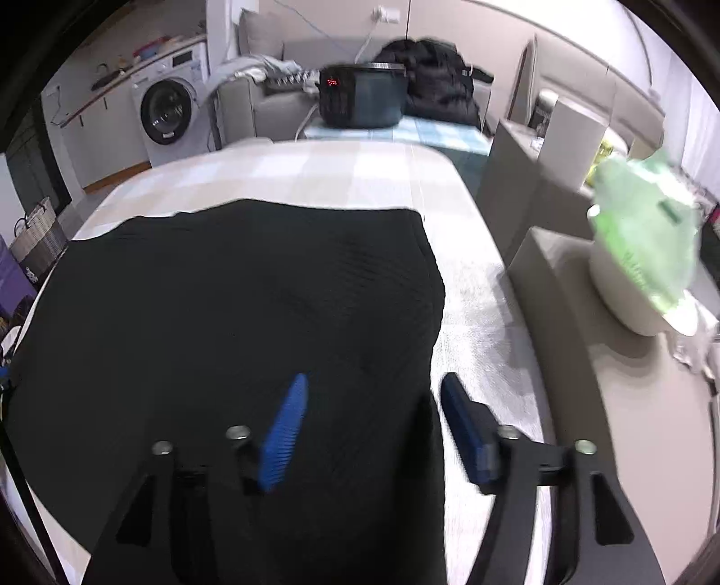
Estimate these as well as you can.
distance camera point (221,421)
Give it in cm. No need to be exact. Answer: 14 cm
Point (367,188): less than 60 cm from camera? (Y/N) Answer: Y
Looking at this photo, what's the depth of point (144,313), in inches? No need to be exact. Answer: 7 in
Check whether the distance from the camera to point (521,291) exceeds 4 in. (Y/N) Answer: Y
